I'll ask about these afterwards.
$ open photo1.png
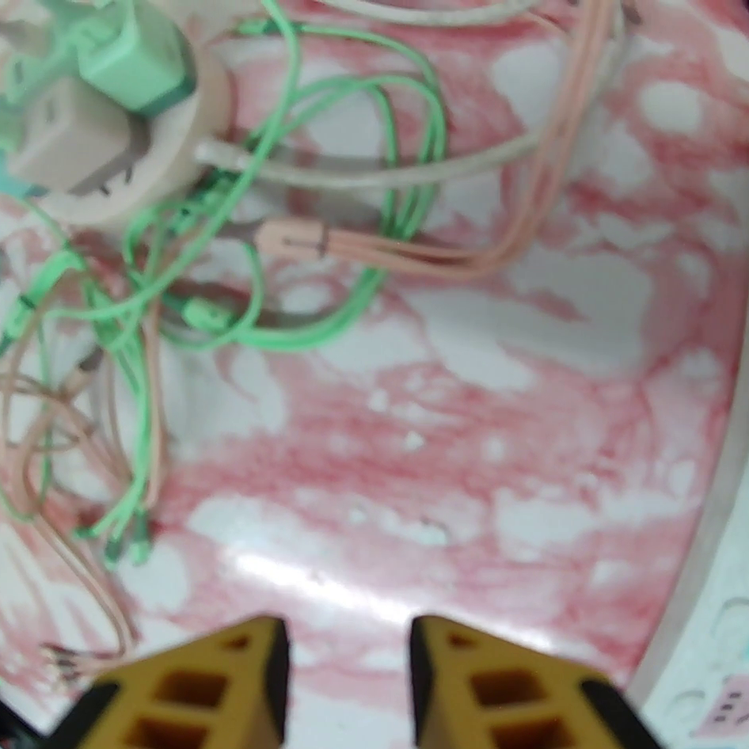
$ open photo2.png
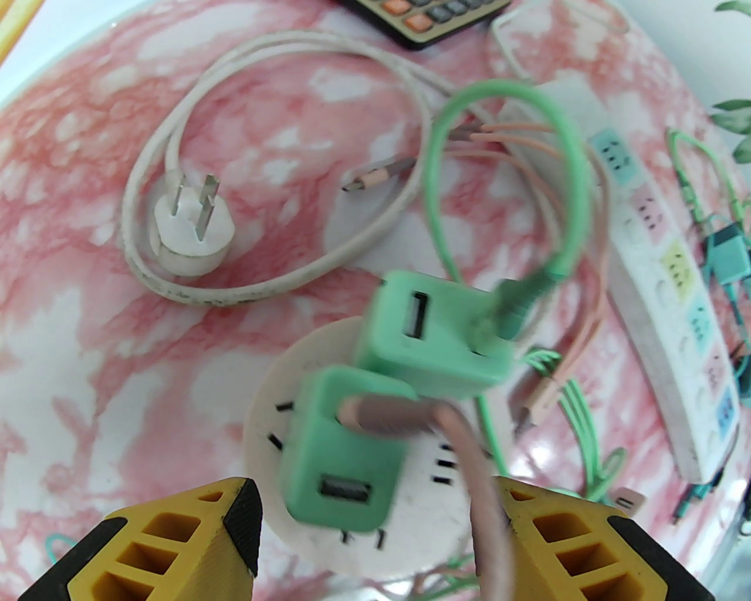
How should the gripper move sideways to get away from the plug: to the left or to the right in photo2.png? right
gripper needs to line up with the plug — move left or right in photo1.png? left
